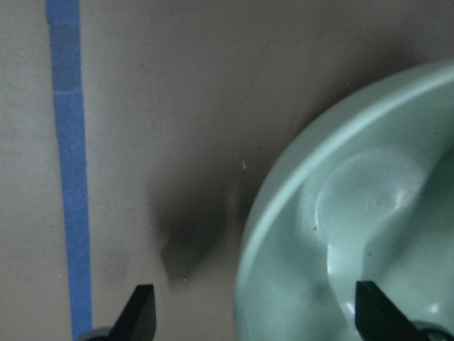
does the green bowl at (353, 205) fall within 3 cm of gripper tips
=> No.
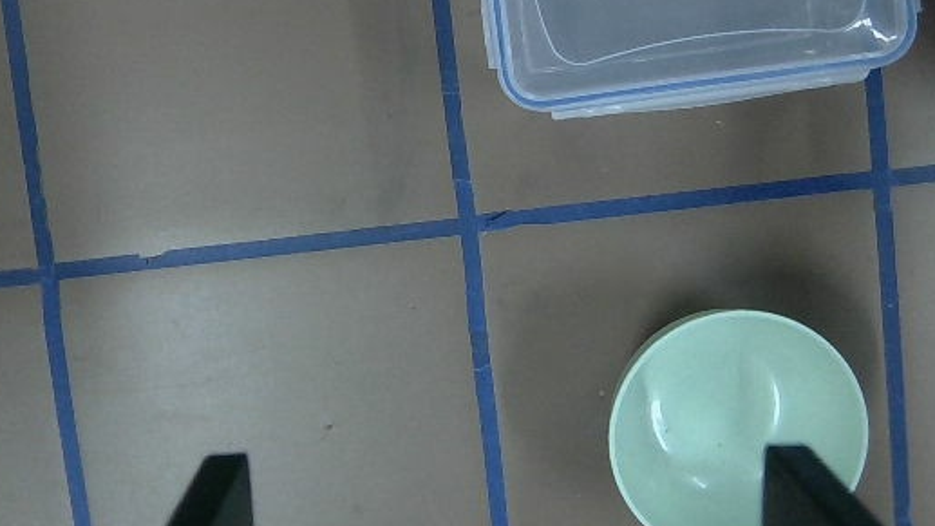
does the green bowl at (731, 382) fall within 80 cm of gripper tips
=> Yes.
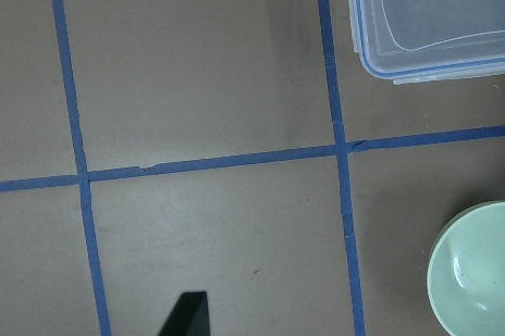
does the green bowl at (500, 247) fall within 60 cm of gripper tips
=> Yes.
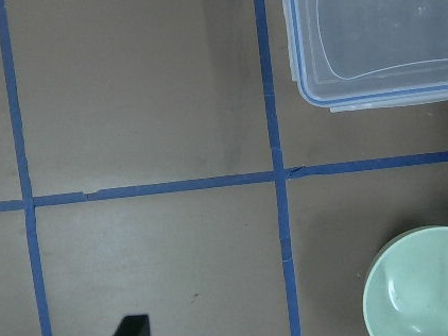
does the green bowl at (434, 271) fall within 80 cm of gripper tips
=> Yes.
